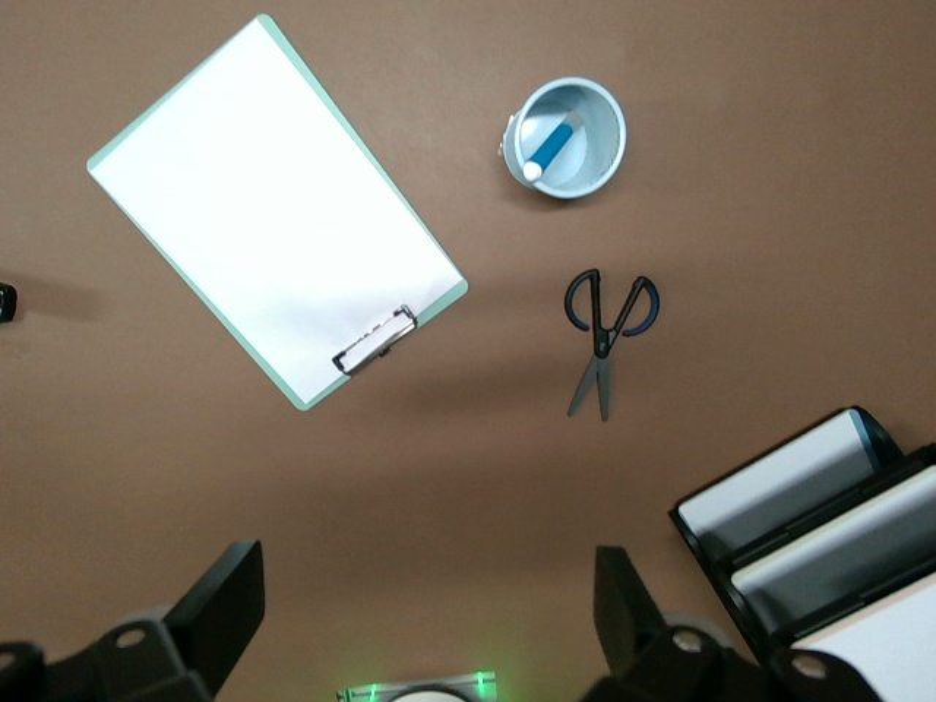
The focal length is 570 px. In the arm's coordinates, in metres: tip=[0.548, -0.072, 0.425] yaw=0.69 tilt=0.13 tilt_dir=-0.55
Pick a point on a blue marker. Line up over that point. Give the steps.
Blue marker: at (547, 152)
Spot straight below the gripper: (439, 314)
Gap right in the image ≈ 0.092 m
Gap up in the image ≈ 0.146 m
Image right, in the arm's axes = (cos(yaw), sin(yaw)) = (cos(0.69), sin(0.69)) = (0.771, 0.637)
Image up, in the arm's axes = (-sin(yaw), cos(yaw)) = (-0.637, 0.771)
Move = gap right · image right + gap up · image up = 0.092 · (0.771, 0.637) + 0.146 · (-0.637, 0.771) = (-0.022, 0.171) m
New position = tip + move = (0.548, -0.072) + (-0.022, 0.171) = (0.526, 0.099) m
Length of the move = √((-0.022)² + 0.171²) = 0.172 m
Lined up before moving (within 0.02 m)? 0.172 ≥ 0.02, so no
